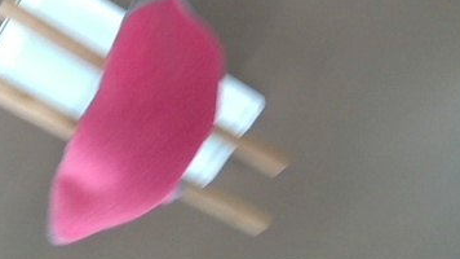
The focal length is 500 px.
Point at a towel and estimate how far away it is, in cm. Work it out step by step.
Position in the image: (142, 130)
Opposite edges: (90, 104), (195, 151)
Apparent size = √((195 - 90)² + (151 - 104)²) = 115 px
Real size ≈ 7.3 cm
Distance = focal length · real size / apparent size = 500 · 7.3 / 115 = 31.7 cm
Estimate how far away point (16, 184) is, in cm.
46.6
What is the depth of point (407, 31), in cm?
46.7
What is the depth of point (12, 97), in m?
0.307
